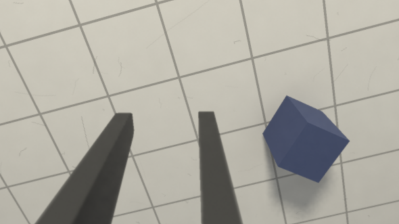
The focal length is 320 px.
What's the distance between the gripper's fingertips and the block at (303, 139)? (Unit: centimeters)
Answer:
10.9
